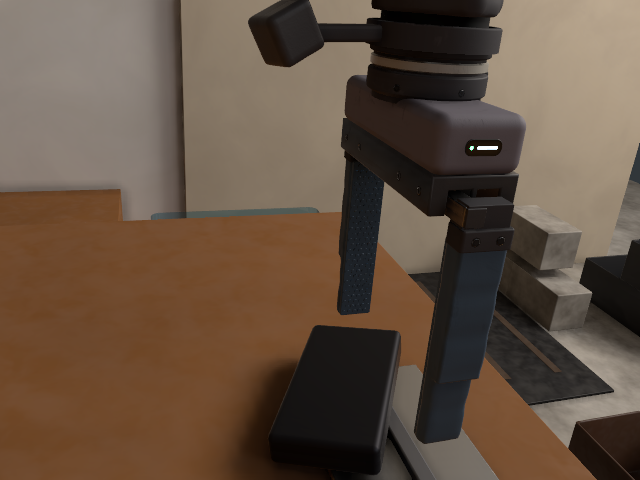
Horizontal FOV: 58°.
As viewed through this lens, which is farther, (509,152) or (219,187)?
(219,187)

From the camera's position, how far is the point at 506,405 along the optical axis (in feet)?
1.81

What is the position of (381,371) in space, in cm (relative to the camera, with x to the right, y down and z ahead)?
(5.4, 11.7, 51.2)

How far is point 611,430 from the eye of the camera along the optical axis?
1.47 m

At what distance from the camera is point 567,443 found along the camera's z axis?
1671mm

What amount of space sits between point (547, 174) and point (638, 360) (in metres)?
0.89

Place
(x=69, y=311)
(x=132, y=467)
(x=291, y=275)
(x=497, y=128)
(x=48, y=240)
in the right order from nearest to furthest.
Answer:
(x=497, y=128)
(x=132, y=467)
(x=69, y=311)
(x=291, y=275)
(x=48, y=240)

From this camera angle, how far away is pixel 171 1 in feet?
6.35

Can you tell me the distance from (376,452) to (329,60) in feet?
6.11

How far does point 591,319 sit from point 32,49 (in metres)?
2.29

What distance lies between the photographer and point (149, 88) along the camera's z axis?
6.642 ft

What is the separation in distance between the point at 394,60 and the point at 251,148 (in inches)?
75.19

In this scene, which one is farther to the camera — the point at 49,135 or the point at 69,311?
the point at 49,135

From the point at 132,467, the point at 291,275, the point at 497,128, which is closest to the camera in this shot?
the point at 497,128

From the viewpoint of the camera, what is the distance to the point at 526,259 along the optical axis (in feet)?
7.69

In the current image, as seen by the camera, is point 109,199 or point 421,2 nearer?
point 421,2

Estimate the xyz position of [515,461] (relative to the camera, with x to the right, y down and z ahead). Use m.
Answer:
(0.164, 0.186, 0.486)

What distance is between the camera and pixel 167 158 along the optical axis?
7.019 ft

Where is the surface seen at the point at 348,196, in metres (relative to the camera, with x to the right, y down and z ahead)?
(0.020, -0.030, 0.404)

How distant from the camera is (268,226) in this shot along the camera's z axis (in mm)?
925

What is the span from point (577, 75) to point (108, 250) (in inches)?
88.26

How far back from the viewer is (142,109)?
80.55 inches

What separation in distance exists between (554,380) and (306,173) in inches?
45.52
